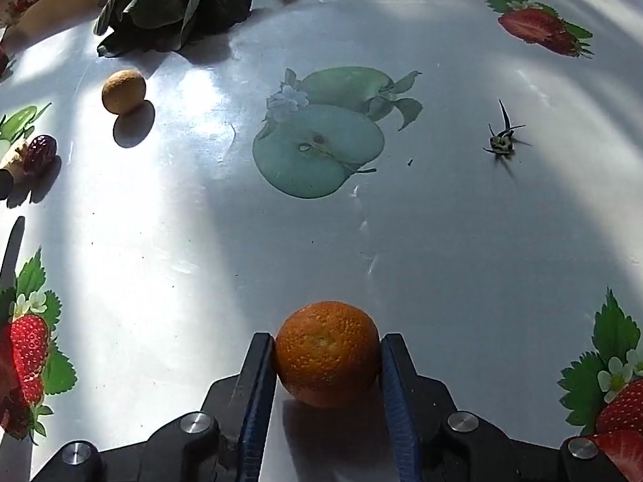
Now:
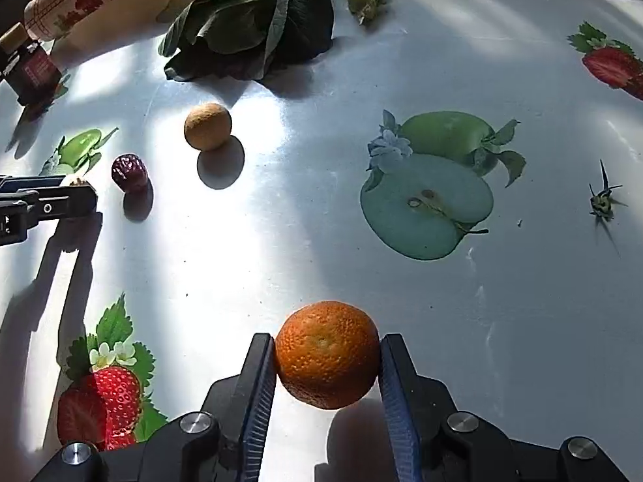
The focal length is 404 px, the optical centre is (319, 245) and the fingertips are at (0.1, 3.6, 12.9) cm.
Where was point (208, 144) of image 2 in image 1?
[123, 107]
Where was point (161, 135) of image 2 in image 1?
[87, 105]
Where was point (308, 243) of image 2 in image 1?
[202, 189]
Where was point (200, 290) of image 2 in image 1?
[104, 238]
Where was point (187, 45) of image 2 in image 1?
[117, 23]
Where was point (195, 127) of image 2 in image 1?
[111, 92]
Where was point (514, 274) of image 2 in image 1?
[401, 209]
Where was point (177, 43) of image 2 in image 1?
[108, 22]
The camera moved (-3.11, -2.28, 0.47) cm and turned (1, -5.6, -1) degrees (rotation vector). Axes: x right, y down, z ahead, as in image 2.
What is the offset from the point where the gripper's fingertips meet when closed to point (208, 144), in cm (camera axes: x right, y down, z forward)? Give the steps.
Same point in image 1: (123, 107)
Lens distortion: too large to triangulate
Estimated depth: about 21.2 cm
Right of the camera: about -6.2 cm
Down from the camera: about -5.6 cm
From the fingertips = (right, down, depth) - fingertips = (-6.2, -5.6, 21.2) - (0.1, 3.6, 12.9) = (-6.3, -9.2, 8.3) cm
Between the fingers? no
